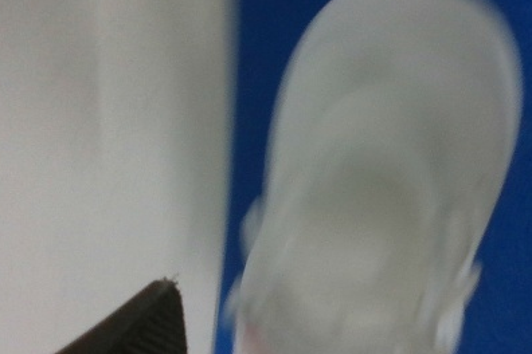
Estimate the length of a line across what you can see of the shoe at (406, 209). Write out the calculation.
Actual size ≈ 5.7 cm
Edge pixels: (267, 175), (484, 229)
Size in pixels = √((484 - 267)² + (229 - 175)²) = 224 px
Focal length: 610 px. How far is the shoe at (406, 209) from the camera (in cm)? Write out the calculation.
Distance = focal length · actual size / size in pixels = 610 · 5.7 / 224 = 15.5 cm
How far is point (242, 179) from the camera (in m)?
0.162
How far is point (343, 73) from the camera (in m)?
0.141
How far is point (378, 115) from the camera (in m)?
0.143
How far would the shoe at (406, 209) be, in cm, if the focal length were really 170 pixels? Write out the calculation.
Distance = focal length · actual size / size in pixels = 170 · 5.7 / 224 = 4.3 cm
